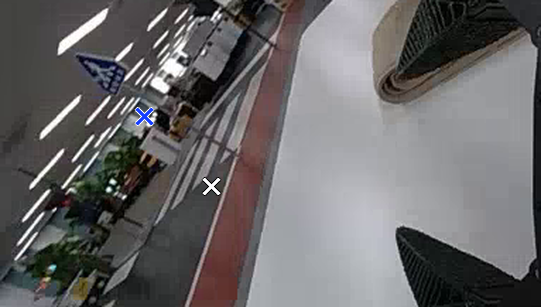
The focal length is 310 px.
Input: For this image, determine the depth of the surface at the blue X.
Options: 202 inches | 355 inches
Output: 355 inches
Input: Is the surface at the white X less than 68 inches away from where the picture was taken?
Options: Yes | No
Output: No
